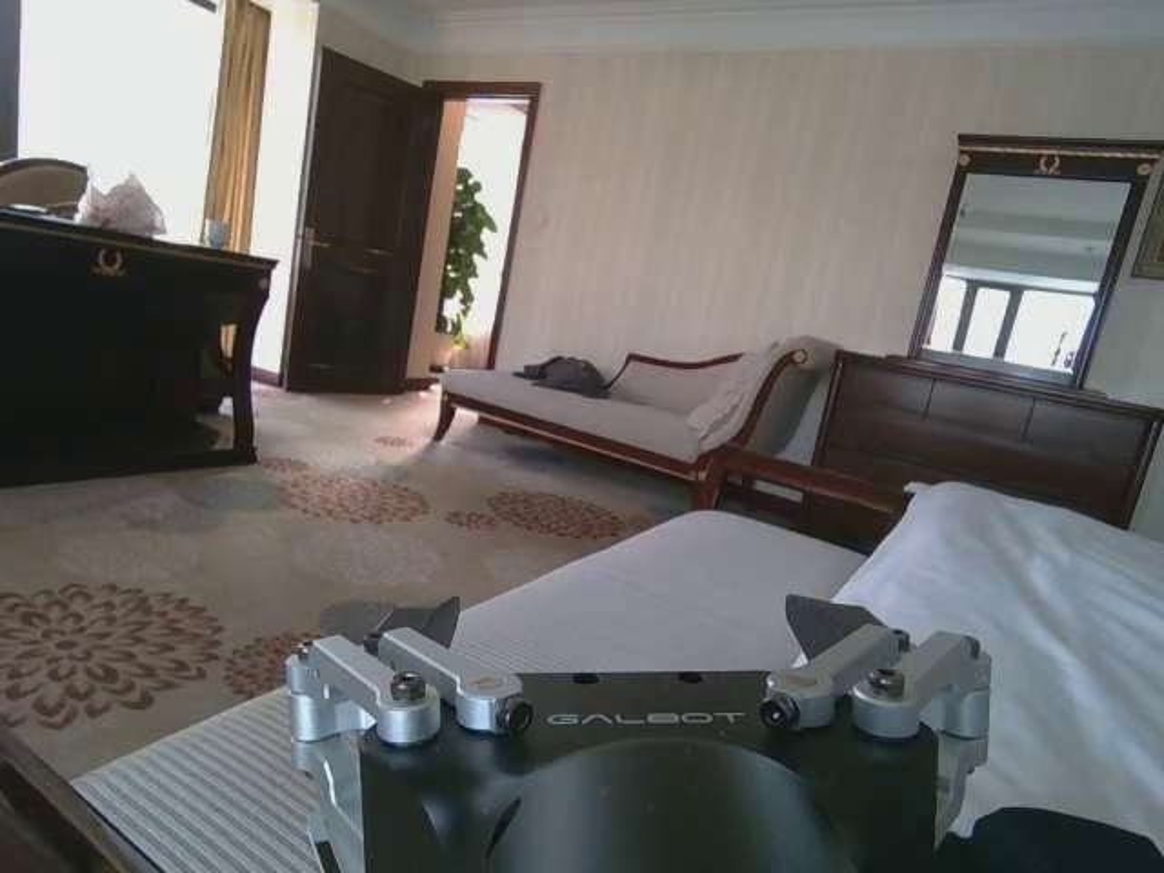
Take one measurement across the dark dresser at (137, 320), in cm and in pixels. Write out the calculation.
True span ≈ 79.6 cm
Edges: (137, 237), (137, 471)
Span in pixels = 471 - 237 = 234 px
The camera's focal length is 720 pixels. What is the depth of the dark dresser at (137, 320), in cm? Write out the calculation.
Depth = focal length × true span / span in pixels = 720 × 79.6 / 234 = 244.9 cm
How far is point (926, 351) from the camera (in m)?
3.299
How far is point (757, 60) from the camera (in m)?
3.624
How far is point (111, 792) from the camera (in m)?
0.525
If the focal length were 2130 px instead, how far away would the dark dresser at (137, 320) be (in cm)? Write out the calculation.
Depth = focal length × true span / span in pixels = 2130 × 79.6 / 234 = 724.6 cm
